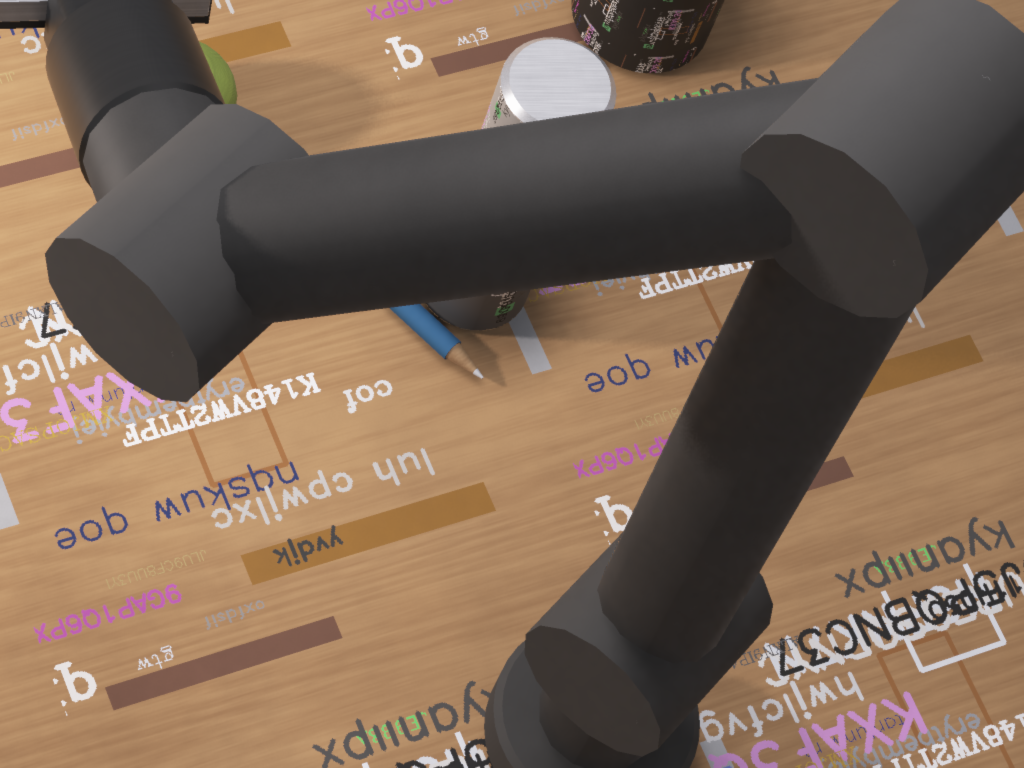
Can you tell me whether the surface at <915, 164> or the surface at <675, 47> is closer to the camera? The surface at <915, 164>.
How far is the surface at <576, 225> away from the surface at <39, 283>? 63 cm.
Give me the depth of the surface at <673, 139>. 118 cm.
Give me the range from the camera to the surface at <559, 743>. 164 cm.
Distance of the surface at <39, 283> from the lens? 176 cm.
